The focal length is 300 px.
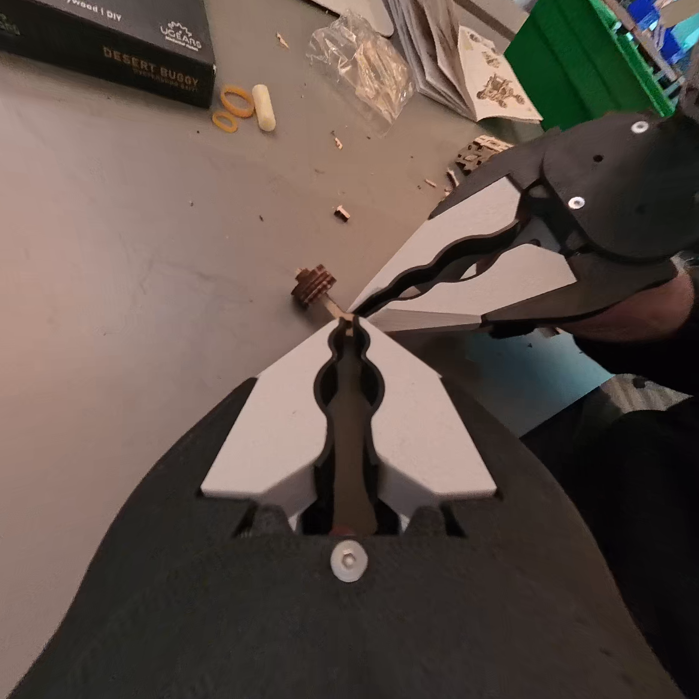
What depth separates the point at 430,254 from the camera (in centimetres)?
14.9

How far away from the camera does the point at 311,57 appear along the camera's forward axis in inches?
9.15

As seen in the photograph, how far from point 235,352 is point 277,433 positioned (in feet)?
0.233

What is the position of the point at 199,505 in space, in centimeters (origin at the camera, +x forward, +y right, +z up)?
(6.1, -3.0, -3.1)

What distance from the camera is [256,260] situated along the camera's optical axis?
0.512 feet

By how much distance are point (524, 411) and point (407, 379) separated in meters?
0.172

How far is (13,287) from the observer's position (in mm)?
107

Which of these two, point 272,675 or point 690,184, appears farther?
point 690,184

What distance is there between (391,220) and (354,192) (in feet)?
0.105

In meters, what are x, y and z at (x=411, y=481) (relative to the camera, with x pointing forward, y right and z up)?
(0.065, 0.013, -0.028)

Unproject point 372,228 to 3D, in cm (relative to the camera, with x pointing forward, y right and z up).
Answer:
(20.6, 1.6, 8.2)

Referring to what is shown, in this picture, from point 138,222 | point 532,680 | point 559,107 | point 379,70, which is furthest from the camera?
point 559,107

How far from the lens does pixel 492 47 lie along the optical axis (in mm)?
401

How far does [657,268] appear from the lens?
0.120 metres

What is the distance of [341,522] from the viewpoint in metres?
0.133

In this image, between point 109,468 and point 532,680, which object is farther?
point 109,468

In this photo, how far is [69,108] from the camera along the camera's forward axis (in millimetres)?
136

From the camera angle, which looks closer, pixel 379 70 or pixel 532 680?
pixel 532 680

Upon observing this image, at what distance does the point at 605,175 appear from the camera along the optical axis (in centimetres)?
12.9

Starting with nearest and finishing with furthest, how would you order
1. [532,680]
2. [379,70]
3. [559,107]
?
[532,680]
[379,70]
[559,107]

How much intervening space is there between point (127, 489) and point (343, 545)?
0.093 m

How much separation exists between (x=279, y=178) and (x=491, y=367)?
0.189 meters

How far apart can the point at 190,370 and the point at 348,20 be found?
0.979 ft
